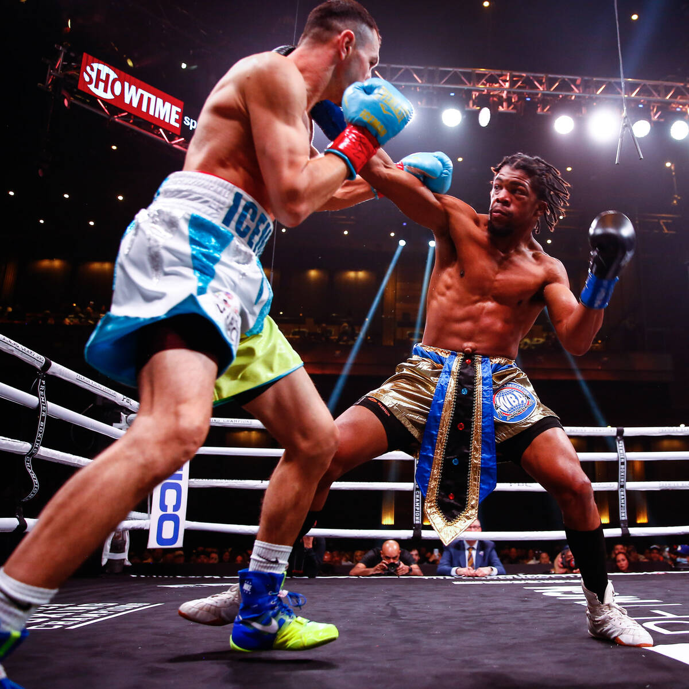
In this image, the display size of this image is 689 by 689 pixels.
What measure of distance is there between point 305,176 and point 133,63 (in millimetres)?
9493

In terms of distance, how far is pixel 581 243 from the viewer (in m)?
13.4

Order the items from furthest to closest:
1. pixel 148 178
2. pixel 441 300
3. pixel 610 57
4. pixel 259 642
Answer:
pixel 148 178
pixel 610 57
pixel 441 300
pixel 259 642

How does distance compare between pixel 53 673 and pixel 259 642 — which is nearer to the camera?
pixel 53 673

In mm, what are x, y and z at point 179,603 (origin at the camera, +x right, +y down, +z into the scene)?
(-596, 934, 2047)

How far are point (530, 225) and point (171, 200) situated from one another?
1424mm

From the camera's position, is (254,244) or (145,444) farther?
(254,244)

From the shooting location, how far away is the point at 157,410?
3.09ft

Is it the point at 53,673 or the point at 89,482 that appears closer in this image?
the point at 89,482

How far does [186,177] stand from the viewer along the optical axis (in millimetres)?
1163

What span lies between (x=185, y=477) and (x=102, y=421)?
2.23 feet

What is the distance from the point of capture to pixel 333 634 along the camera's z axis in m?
1.32

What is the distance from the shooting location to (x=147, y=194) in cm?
1250

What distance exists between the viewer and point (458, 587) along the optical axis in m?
2.69

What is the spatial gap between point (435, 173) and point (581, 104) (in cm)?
702

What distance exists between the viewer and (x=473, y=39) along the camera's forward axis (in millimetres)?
7703

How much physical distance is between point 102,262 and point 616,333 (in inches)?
475

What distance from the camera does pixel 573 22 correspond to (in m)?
7.05

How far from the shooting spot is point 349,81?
1455mm

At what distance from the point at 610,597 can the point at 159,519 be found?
2433 mm

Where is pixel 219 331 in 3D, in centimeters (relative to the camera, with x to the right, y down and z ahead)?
(-23, -2, 103)

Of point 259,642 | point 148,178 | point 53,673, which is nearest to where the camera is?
point 53,673

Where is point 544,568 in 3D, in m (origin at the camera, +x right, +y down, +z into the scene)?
(1.43, 1.60, 4.06)
